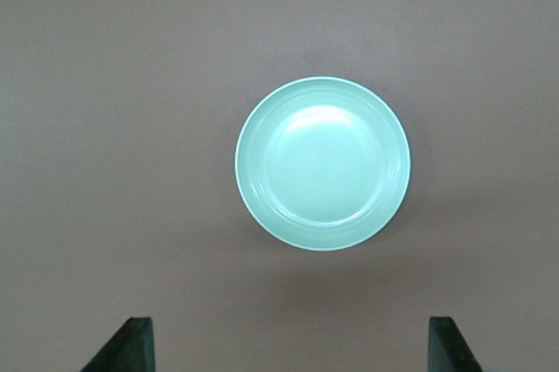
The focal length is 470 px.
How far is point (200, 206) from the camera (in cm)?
56.2
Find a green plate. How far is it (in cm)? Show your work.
Pixel: (322, 154)
Opposite edges: (235, 163), (410, 163)
Size in pixels = 410 - 235 = 175 px
Physical size: about 19.8 cm
Depth = focal length * physical size / size in pixels = 470 * 19.8 / 175 = 53.2 cm
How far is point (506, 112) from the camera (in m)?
0.542
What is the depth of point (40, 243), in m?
0.572
